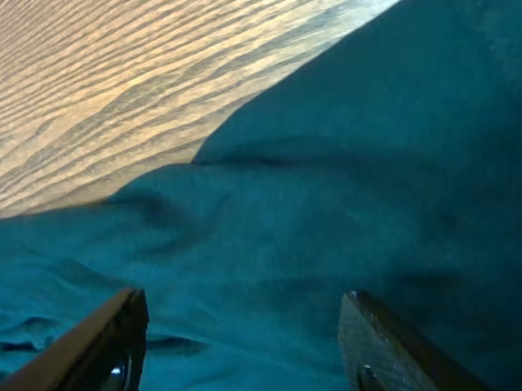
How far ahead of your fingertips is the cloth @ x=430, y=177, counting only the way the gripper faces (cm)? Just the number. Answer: 4.4
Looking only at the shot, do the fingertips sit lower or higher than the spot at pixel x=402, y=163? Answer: Lower
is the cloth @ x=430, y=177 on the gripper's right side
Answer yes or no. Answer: Yes
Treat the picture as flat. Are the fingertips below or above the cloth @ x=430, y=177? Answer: Below
